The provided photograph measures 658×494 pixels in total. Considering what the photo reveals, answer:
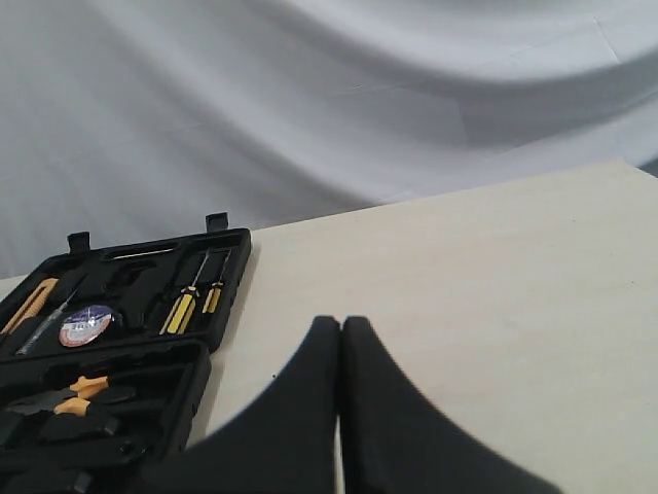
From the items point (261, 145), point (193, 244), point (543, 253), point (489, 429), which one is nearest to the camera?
point (489, 429)

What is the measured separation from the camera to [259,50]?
86.6 cm

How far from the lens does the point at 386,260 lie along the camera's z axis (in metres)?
0.56

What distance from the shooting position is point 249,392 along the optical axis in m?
0.41

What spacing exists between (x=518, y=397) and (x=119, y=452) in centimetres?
27.1

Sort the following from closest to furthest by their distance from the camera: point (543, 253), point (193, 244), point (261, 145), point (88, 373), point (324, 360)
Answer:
point (324, 360)
point (88, 373)
point (543, 253)
point (193, 244)
point (261, 145)

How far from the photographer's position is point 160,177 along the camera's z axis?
1.02 metres

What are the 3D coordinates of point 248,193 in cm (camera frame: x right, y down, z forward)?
(-15.8, -6.6, 100.4)

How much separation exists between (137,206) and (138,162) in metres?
0.10

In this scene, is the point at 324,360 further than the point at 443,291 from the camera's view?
No

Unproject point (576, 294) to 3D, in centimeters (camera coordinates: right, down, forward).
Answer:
(21.4, 5.8, 44.1)

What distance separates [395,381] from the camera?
0.09 metres

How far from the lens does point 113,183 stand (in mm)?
1040

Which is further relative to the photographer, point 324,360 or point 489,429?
point 489,429

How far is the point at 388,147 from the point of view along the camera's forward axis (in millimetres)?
912

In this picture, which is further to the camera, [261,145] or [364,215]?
[261,145]

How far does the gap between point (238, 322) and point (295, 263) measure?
11.3 cm

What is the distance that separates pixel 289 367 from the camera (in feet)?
0.29

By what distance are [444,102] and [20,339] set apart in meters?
0.69

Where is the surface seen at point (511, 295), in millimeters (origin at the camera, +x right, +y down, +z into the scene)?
(164, 61, 456)

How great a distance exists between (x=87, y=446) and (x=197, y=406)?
0.262 feet

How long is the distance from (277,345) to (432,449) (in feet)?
1.31

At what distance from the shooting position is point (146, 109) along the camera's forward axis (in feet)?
3.14
